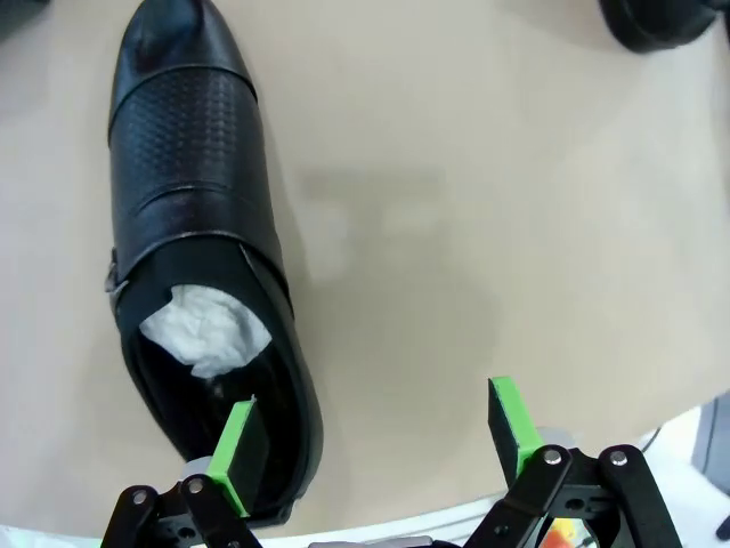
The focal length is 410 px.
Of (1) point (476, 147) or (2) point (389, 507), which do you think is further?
(2) point (389, 507)

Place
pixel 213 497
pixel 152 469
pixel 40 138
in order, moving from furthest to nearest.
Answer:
pixel 152 469, pixel 40 138, pixel 213 497

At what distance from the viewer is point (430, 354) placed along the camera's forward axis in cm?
24.8

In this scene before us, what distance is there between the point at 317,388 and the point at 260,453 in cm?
11.1

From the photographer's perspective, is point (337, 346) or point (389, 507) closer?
point (337, 346)

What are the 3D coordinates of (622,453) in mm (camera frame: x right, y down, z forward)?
(65, 44, 86)

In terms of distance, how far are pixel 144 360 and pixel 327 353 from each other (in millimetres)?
110

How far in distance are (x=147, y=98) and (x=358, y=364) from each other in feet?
0.604

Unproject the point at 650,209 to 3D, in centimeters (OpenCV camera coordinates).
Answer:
(20.9, -5.3, 25.5)

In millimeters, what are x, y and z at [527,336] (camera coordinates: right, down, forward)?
(103, 36, 255)

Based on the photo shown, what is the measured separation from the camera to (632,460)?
0.271ft

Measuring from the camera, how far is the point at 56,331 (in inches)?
8.38

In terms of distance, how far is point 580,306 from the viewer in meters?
0.257

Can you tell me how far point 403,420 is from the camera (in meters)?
0.252

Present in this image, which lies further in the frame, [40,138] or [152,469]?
[152,469]

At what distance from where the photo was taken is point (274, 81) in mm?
210

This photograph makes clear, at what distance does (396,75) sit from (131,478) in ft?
1.036

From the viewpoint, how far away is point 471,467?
0.266 meters

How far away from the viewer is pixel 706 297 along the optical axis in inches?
10.93

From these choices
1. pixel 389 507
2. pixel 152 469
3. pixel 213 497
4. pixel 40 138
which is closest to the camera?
pixel 213 497

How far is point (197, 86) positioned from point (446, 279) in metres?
0.170

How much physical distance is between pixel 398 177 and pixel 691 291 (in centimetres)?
26.6

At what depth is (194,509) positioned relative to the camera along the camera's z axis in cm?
8.3
